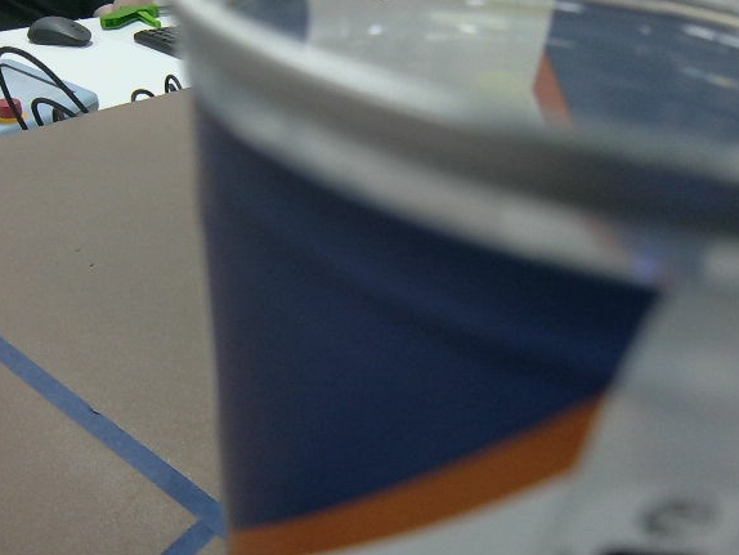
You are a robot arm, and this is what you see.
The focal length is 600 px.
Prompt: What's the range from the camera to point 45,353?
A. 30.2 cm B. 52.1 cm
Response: A

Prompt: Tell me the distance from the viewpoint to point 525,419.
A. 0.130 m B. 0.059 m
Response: A

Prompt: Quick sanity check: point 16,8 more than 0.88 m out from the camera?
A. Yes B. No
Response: A

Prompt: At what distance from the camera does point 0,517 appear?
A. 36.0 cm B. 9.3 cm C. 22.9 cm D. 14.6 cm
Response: C

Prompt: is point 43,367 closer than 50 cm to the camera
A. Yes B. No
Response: A

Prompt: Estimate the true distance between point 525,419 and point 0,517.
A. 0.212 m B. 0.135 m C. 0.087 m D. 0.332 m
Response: A

